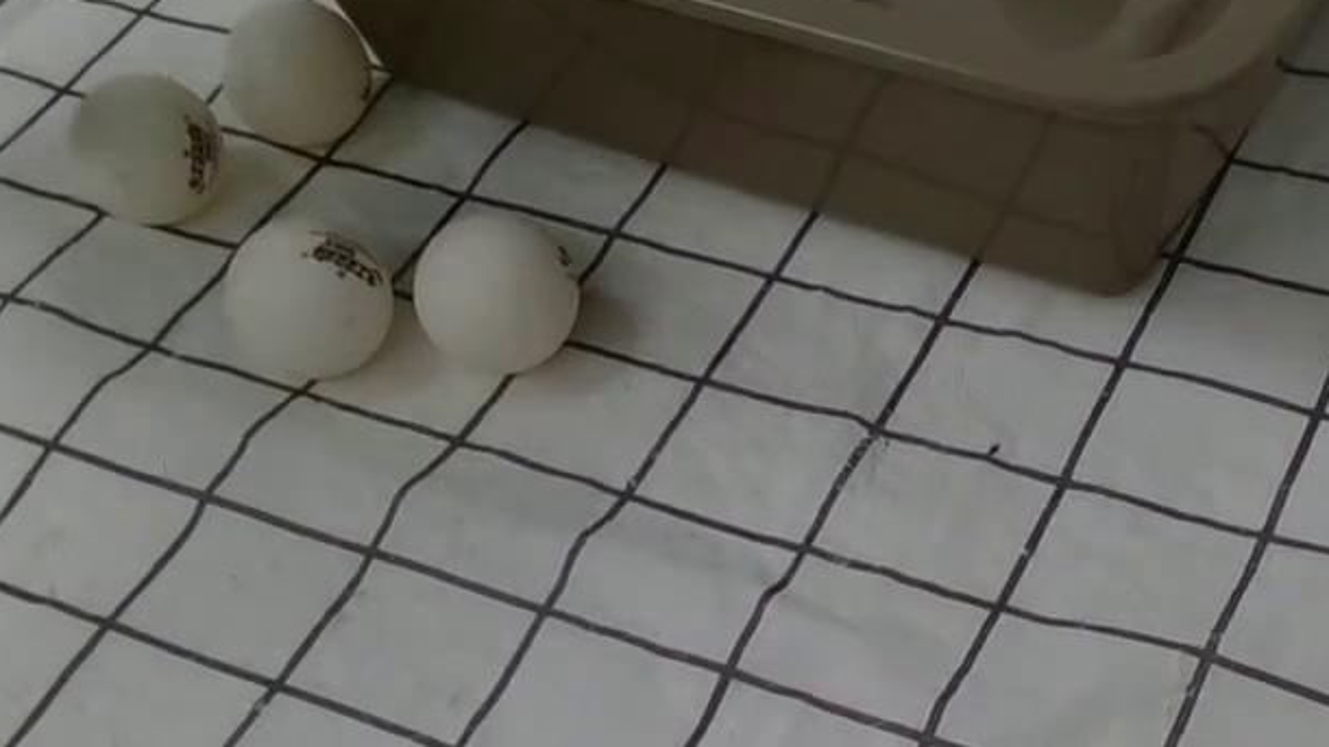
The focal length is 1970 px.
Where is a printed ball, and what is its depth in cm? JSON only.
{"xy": [142, 125], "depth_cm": 54.0}
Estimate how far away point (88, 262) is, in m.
0.563
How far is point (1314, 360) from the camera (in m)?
0.484
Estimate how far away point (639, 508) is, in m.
0.480
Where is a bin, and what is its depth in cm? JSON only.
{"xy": [996, 92], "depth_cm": 42.9}
